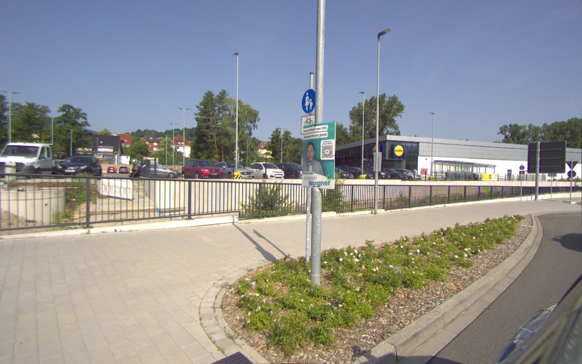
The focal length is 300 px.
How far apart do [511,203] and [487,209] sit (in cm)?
699

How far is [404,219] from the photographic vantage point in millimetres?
12105

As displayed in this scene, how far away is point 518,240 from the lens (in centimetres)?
770

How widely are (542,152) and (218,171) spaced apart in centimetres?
3084

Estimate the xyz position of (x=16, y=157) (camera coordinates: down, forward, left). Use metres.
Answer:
(-1.21, 17.92, 16.11)

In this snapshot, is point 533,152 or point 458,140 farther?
point 458,140

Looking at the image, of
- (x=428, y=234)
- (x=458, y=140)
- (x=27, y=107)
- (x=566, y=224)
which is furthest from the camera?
(x=27, y=107)

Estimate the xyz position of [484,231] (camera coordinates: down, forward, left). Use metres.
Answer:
(1.53, 9.10, -5.98)

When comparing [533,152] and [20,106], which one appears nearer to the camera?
[533,152]

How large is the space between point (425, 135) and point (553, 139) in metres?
22.2

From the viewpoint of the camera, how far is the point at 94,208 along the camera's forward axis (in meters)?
14.5

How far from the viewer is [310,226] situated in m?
9.60

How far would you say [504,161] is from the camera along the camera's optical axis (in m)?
57.1

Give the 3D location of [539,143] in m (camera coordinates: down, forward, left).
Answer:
(-3.26, 29.24, -24.56)

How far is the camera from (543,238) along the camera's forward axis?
8723 millimetres

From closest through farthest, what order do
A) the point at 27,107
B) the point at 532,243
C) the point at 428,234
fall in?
1. the point at 532,243
2. the point at 428,234
3. the point at 27,107

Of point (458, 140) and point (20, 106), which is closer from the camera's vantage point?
point (458, 140)

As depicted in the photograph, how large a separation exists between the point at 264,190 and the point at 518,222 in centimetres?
973

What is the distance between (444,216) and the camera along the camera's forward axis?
13.5 metres

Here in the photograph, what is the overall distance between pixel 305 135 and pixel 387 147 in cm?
4723

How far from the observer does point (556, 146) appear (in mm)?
28247

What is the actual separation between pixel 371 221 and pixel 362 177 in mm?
17361

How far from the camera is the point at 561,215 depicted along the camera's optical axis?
16.2 metres
